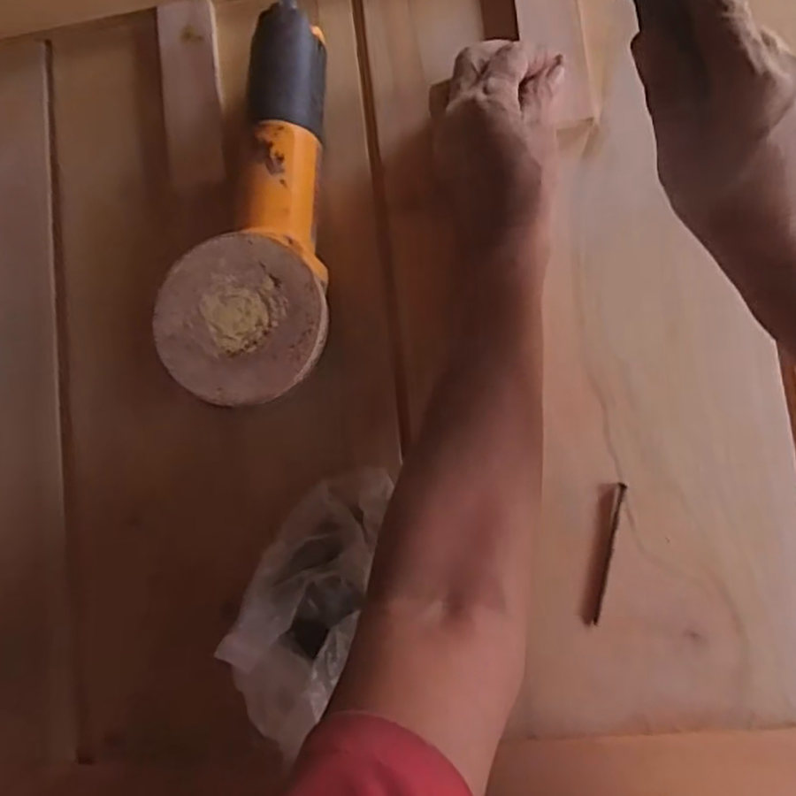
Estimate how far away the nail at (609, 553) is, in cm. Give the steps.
Opposite edges: (622, 482), (596, 625)
True span ≈ 9.9 cm
Apparent span = sqrt((622 - 596)^2 + (625 - 482)^2) = 145 px
Focal length ≈ 650 px
Depth = focal length * true span / apparent span = 650 * 9.9 / 145 = 44.4 cm
